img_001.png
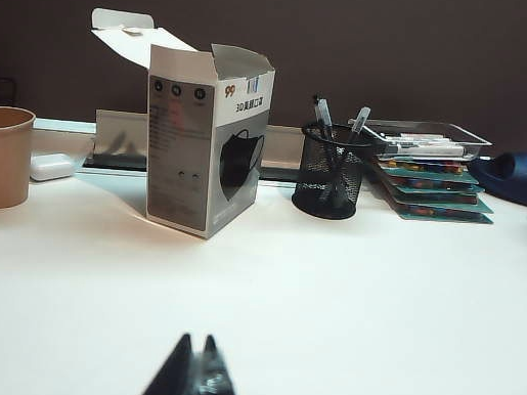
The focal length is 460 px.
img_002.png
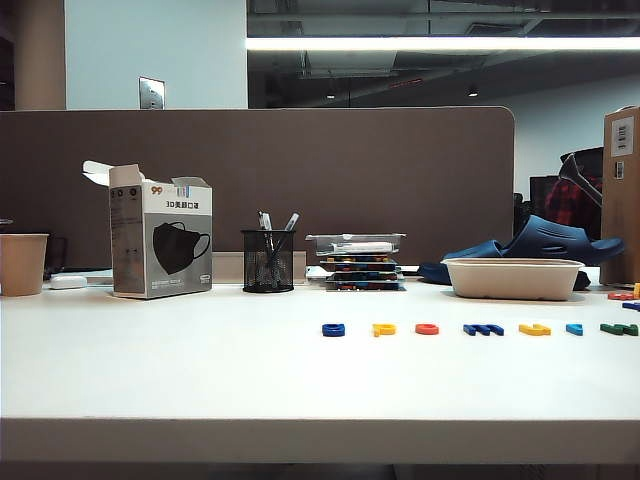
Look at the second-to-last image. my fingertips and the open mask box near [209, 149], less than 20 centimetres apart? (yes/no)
No.

